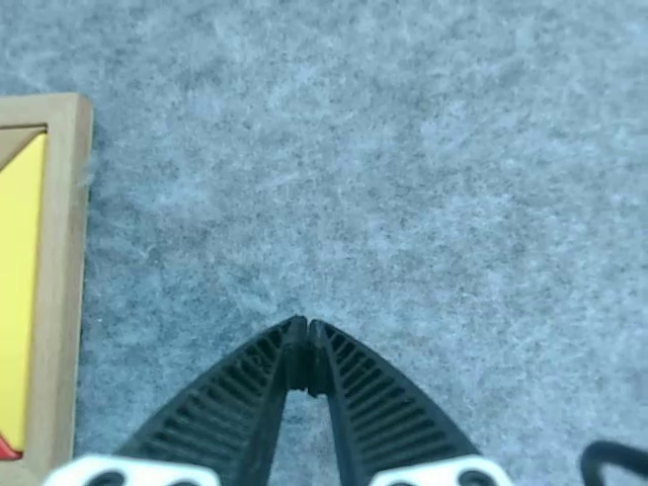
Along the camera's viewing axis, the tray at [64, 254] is 0.139 m out.
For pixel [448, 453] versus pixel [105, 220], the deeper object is pixel [105, 220].
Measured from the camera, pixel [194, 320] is 0.141 m away.
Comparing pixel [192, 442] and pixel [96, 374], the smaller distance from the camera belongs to pixel [192, 442].
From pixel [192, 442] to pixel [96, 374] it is 0.075 m.
